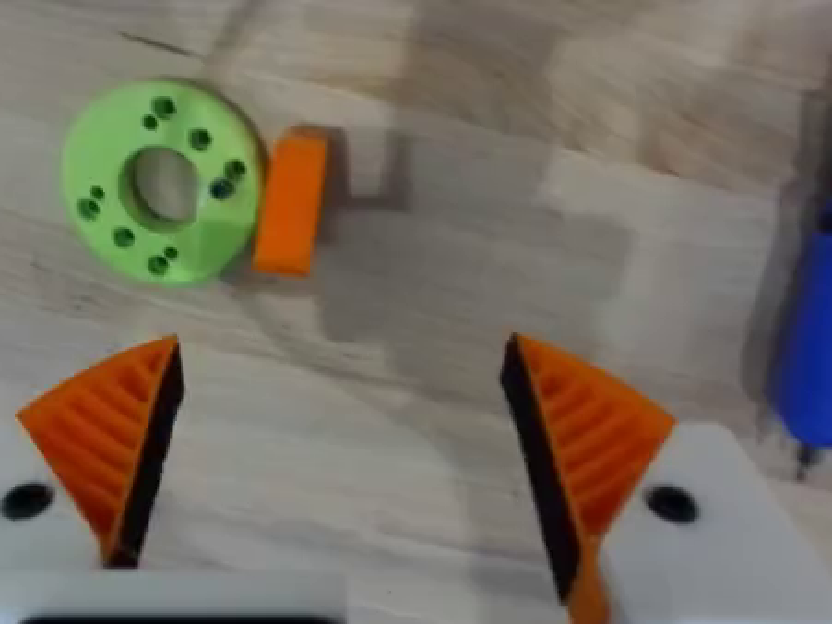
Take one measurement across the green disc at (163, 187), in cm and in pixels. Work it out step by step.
True span ≈ 8.7 cm
Edges: (163, 82), (163, 283)
Span in the image = 283 − 82 = 201 px
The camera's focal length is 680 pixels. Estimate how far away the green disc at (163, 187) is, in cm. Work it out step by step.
Depth = focal length × true span ÷ span in the image = 680 × 8.7 ÷ 201 = 29.4 cm
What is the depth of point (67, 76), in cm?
29.6
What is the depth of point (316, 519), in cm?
38.3
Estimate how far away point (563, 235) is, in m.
0.317
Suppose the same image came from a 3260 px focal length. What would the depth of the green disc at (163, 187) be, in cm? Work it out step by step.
Depth = focal length × true span ÷ span in the image = 3260 × 8.7 ÷ 201 = 141.1 cm
